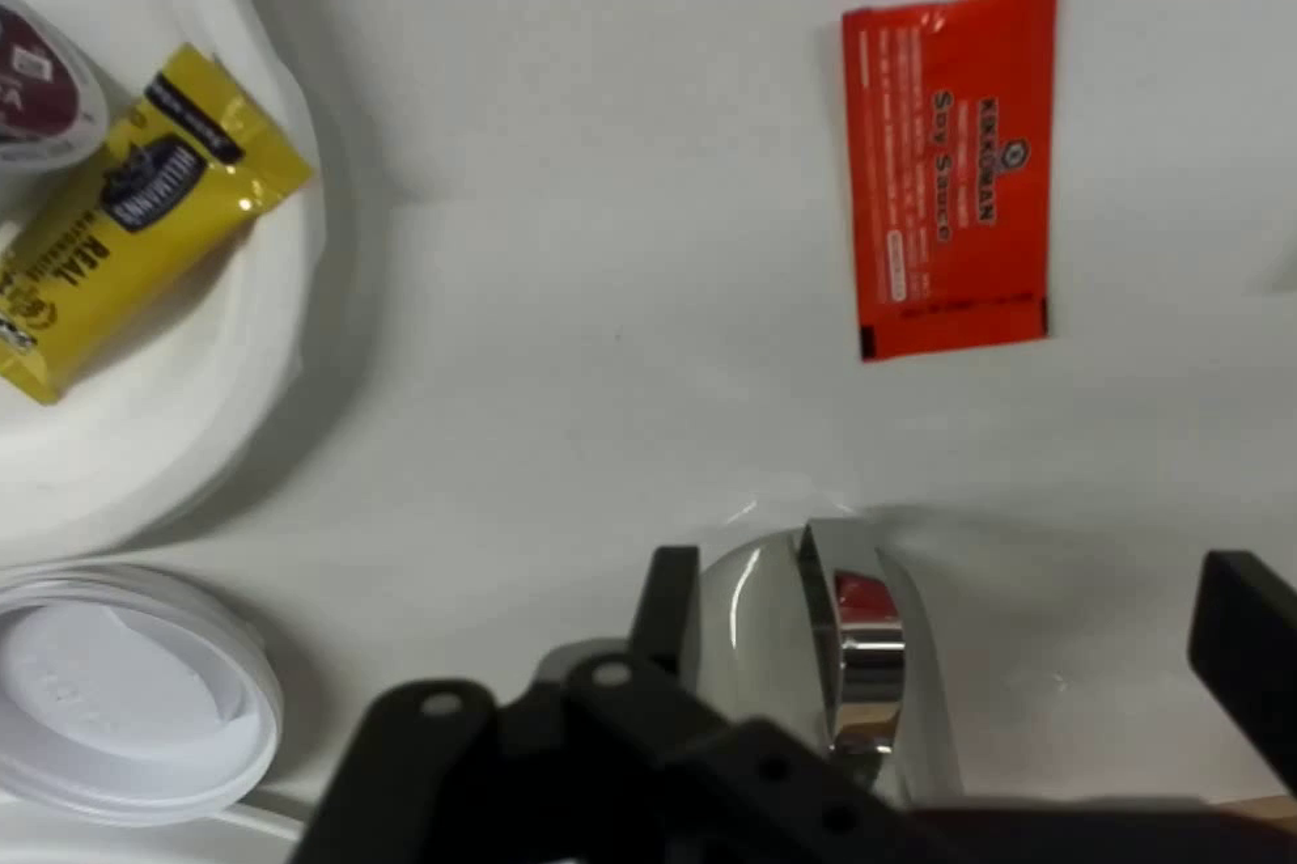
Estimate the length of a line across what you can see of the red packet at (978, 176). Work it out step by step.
Real size ≈ 4.8 cm
Edges: (852, 184), (1049, 172)
Size in pixels = √((1049 - 852)² + (184 - 172)²) = 197 px
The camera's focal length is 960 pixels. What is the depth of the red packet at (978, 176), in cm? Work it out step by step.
Distance = focal length · real size / size in pixels = 960 · 4.8 / 197 = 23.4 cm
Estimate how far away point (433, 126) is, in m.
0.21
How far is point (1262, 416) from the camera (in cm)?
27.4
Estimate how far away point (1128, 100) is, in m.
0.22
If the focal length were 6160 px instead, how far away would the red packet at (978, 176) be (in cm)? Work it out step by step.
Distance = focal length · real size / size in pixels = 6160 · 4.8 / 197 = 150.1 cm
